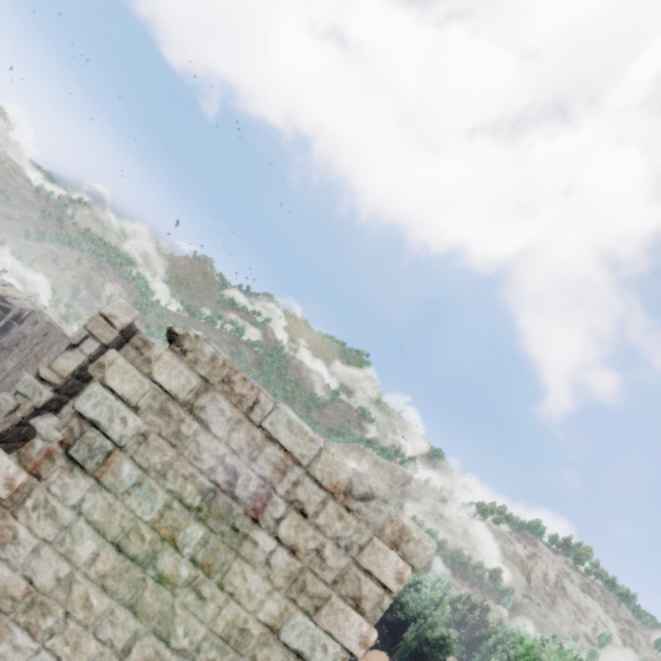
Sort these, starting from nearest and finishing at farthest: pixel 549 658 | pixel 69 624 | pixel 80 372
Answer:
pixel 69 624 < pixel 80 372 < pixel 549 658

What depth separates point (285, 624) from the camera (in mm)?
5580

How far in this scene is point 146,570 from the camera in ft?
17.4

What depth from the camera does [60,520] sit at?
5.16 m

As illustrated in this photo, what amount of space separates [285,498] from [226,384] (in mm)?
1535

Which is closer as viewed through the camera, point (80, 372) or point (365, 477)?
point (365, 477)

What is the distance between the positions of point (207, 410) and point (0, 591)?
294 cm

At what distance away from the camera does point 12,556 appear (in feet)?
16.3

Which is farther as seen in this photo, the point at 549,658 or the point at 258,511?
the point at 549,658

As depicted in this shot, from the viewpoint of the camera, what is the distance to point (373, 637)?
5.84m

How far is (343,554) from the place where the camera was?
5979 mm

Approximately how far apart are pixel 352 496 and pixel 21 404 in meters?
6.26

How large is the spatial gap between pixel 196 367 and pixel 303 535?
7.82 ft

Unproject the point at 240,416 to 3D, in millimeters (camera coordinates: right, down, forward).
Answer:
(-1087, 1060, 5954)

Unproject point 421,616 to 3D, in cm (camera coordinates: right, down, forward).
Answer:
(804, 2571, 4397)

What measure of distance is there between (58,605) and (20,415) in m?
4.48

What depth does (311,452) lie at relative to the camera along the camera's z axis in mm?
6081

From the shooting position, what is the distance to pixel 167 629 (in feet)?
17.2

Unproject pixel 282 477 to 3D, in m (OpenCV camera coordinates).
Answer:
(-0.59, 1.79, 5.95)

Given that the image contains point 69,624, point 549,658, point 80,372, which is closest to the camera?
point 69,624

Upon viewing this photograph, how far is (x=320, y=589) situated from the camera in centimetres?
582

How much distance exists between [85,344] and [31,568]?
5.09 metres

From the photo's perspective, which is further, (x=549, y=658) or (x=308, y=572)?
(x=549, y=658)
